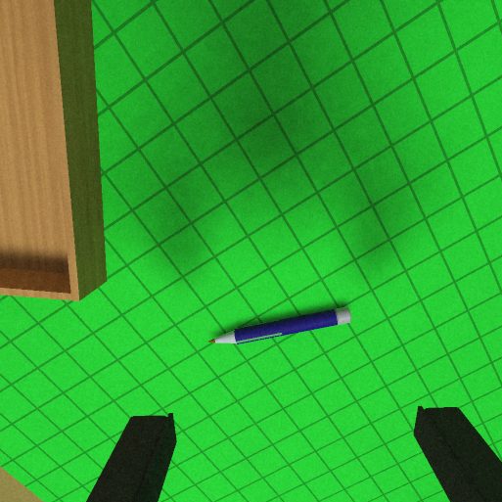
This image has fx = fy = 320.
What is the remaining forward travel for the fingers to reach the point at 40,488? 8.3 cm forward.
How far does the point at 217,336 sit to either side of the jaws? Just about 4.1 cm left.
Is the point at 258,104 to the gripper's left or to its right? Hmm, left.
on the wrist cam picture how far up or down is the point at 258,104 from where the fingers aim Offset is 11.9 cm up.
